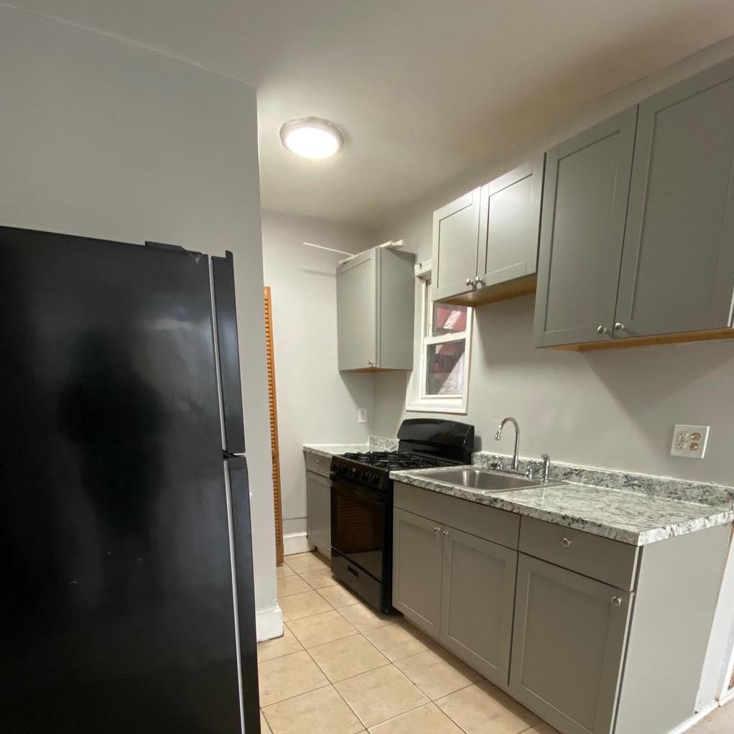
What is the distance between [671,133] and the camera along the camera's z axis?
131cm

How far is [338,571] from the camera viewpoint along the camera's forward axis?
2599 millimetres

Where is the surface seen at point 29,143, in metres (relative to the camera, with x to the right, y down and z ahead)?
(-1.30, -0.86, 1.55)

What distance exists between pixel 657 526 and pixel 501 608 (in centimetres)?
70

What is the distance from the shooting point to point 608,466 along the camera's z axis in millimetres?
1705

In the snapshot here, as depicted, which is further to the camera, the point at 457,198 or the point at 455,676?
the point at 457,198

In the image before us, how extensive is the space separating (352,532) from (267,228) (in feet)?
7.71

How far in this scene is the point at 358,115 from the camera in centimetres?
201

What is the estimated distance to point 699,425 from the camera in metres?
1.43

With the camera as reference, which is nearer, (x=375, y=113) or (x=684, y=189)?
(x=684, y=189)

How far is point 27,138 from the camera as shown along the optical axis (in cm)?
155

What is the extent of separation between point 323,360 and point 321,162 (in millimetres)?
1490

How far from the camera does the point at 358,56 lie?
1643mm

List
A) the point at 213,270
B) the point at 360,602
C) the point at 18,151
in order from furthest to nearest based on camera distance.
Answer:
1. the point at 360,602
2. the point at 18,151
3. the point at 213,270

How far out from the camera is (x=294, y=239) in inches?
124

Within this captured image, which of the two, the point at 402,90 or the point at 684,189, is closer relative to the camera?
the point at 684,189

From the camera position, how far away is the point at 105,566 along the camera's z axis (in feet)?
3.43

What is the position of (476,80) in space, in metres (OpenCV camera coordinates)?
(0.49, -1.28, 1.73)

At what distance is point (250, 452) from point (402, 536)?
0.93m

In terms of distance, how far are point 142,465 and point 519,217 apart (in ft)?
6.06

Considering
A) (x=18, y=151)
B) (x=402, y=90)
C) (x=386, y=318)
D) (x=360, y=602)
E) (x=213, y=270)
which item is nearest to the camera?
(x=213, y=270)

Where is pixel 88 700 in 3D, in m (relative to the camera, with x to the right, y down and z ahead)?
(-0.76, 0.92, 1.04)

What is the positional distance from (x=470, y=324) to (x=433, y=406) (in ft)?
2.19
